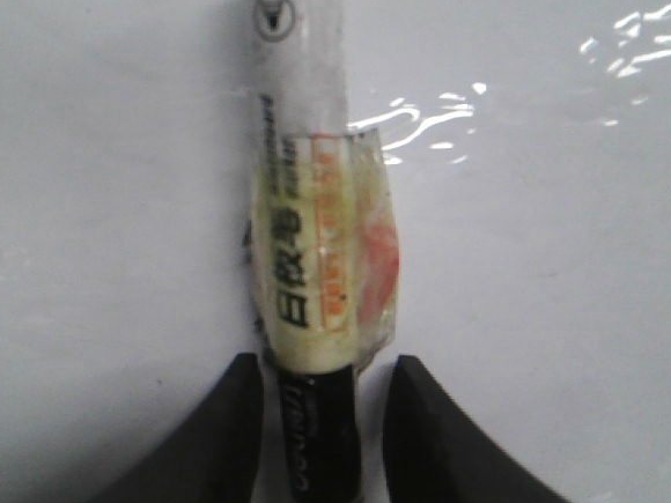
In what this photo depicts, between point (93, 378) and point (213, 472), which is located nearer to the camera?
point (213, 472)

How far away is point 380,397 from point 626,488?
7.0 centimetres

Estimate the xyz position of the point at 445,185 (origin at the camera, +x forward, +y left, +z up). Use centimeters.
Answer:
(12.2, -2.4, 1.4)

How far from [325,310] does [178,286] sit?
38mm

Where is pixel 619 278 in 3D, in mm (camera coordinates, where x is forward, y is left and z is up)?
(134, -65, -6)

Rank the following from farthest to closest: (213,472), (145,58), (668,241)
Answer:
(668,241) → (145,58) → (213,472)

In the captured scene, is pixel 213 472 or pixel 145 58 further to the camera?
pixel 145 58

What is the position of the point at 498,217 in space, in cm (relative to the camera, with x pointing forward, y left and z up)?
(12.6, -3.6, 0.7)

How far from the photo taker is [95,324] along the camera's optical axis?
0.380 ft

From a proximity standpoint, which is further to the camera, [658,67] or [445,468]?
[658,67]

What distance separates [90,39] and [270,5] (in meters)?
0.04

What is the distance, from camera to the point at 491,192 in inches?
4.88

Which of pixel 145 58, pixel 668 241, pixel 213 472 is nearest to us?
pixel 213 472

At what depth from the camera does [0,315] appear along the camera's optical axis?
0.11m

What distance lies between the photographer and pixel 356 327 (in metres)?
0.10

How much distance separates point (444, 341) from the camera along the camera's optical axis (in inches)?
5.10

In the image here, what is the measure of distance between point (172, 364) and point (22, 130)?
0.05 metres

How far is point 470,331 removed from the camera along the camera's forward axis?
13.0cm

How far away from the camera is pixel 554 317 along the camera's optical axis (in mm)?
133

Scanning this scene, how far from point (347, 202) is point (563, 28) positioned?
0.214 feet

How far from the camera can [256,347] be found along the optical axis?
0.12 metres

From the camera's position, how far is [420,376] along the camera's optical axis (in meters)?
0.10

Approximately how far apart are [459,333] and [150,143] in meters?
0.08
